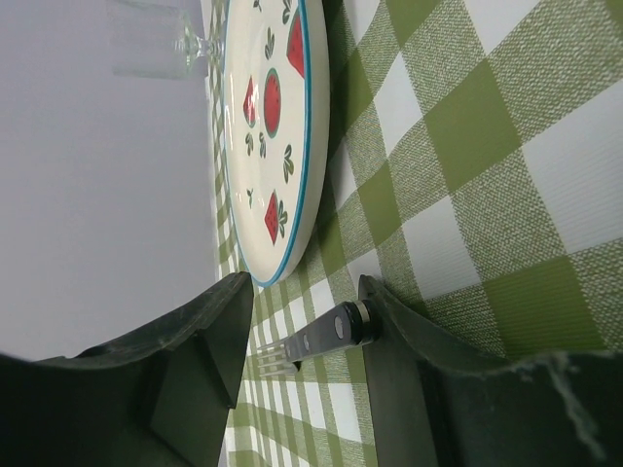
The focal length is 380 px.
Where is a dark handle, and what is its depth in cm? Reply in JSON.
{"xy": [347, 326], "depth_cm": 11.6}
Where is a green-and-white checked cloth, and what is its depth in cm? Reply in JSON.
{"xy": [472, 194], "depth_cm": 9.6}
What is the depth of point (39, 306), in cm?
43.4
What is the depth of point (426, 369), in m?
0.061
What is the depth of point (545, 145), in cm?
7.7
